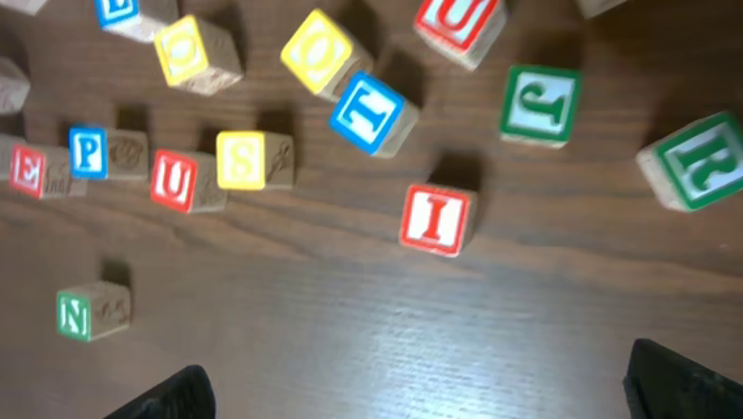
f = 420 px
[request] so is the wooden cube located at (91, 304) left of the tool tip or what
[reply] yes
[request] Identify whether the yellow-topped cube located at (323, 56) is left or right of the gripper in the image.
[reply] Left, judging by the image.
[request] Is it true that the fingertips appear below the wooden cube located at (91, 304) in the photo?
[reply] Yes.
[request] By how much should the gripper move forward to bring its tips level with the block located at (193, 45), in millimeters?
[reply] 176 mm ahead.
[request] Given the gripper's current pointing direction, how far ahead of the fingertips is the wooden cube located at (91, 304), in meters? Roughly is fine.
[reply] 0.16 m along the approach axis.
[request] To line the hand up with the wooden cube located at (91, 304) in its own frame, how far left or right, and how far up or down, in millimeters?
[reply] It's 206 mm left and 85 mm down in the gripper's frame.
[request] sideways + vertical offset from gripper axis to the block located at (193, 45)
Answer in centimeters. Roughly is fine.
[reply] To center the block located at (193, 45) on the tool axis, the gripper moves 12 cm left and 7 cm up.
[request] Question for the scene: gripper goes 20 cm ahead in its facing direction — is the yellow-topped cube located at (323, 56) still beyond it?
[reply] no
